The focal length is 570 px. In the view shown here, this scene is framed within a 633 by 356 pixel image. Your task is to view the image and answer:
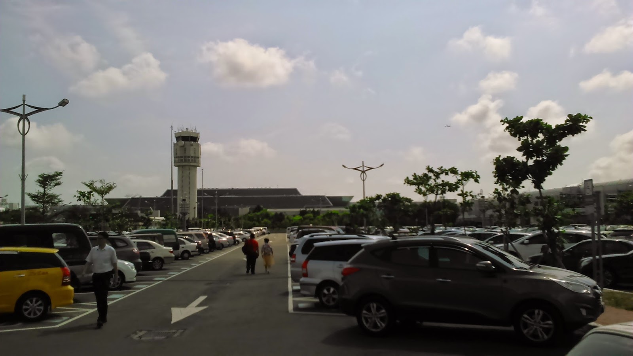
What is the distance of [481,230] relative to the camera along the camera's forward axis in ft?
121

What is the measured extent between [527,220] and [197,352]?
11665mm

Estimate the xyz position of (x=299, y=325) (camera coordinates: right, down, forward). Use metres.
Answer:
(-0.33, 2.86, 11.04)

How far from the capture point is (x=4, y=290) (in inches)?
463

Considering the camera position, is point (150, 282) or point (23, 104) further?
point (23, 104)

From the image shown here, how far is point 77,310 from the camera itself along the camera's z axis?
13781 mm

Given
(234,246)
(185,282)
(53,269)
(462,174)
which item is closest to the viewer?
(53,269)

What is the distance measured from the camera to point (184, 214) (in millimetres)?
66625

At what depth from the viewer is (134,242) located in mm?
25031

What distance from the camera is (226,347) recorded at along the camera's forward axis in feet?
29.3

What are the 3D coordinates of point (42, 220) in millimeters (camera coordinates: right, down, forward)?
(-18151, 2791, 37781)

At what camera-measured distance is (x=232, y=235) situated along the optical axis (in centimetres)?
6581

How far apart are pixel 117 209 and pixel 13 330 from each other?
101 ft

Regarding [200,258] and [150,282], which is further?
[200,258]

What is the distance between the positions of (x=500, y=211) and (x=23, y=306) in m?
14.6

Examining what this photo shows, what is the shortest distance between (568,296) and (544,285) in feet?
1.20

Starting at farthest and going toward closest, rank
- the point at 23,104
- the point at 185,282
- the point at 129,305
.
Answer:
1. the point at 23,104
2. the point at 185,282
3. the point at 129,305

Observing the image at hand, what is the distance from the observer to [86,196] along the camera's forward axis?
4006 cm

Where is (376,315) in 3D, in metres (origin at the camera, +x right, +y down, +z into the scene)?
(1.01, 2.35, 9.71)

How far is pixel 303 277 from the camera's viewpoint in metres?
14.0

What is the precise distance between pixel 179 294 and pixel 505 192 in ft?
35.3

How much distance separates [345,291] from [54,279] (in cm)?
661
